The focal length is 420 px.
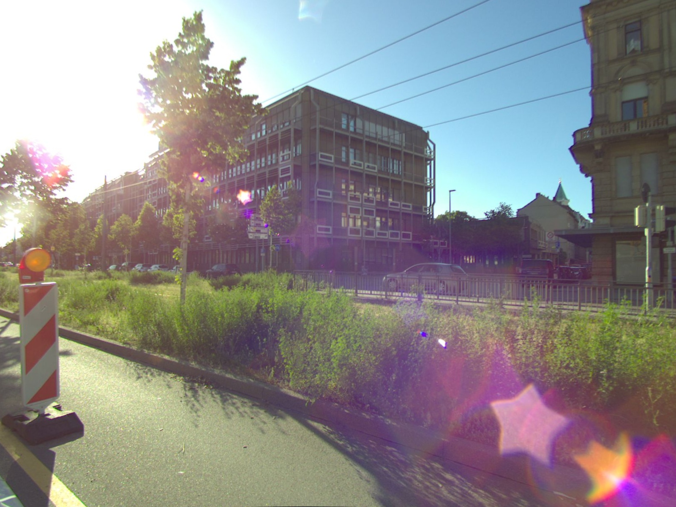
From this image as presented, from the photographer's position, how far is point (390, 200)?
2294 inches

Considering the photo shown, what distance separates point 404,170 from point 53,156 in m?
50.5

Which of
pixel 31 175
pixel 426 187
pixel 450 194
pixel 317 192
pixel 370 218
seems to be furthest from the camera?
pixel 426 187

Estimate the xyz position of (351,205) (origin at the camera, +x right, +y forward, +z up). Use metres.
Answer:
(1.64, 50.95, 5.60)

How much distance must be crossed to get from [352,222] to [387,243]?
5861 mm

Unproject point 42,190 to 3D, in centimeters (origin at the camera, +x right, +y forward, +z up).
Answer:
(-1099, 1491, 227)

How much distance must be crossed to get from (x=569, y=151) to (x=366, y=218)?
29.9m

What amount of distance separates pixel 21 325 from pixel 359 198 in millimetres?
44491

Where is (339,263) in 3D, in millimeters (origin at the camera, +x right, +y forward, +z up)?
(107, 50778, -1133)

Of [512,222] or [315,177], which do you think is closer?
[315,177]

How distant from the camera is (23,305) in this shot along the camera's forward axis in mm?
12616

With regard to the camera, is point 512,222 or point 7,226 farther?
point 512,222

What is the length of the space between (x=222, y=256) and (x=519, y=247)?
44.4 m

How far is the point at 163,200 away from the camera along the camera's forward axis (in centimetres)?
7106

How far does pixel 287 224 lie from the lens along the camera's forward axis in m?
22.6

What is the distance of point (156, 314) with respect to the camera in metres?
7.33

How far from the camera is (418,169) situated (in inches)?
2453

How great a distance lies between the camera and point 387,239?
55550 mm

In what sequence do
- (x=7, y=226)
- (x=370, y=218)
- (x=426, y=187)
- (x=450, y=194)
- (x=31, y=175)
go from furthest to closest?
(x=426, y=187)
(x=370, y=218)
(x=450, y=194)
(x=7, y=226)
(x=31, y=175)

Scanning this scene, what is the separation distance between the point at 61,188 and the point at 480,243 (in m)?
47.5

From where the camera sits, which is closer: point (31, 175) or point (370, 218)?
point (31, 175)

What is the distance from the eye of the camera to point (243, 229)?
146ft

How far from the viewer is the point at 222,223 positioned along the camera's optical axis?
141 ft
